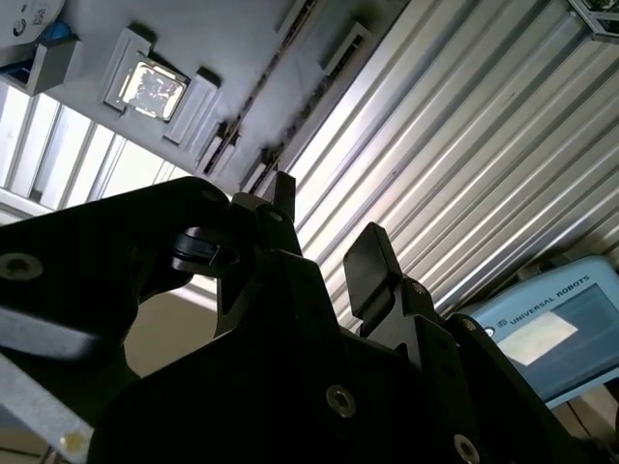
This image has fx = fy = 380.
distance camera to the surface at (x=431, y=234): 353 mm
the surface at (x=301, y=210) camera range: 330 mm
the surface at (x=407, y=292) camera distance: 116 mm
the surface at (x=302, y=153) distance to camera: 302 mm
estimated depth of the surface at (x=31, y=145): 285 mm
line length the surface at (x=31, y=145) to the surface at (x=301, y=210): 212 mm
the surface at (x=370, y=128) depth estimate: 293 mm
